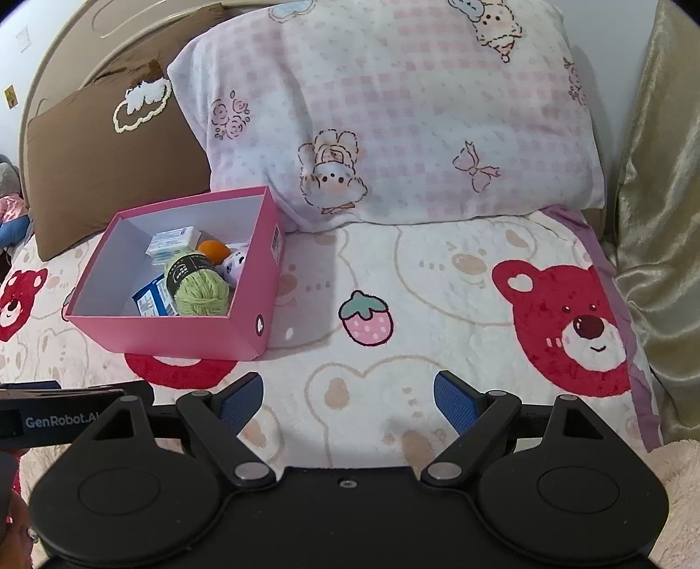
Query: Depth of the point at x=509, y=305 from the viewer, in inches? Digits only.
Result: 13.7
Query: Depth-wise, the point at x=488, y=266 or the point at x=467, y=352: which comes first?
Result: point at x=467, y=352
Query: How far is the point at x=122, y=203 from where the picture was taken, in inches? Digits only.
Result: 18.3
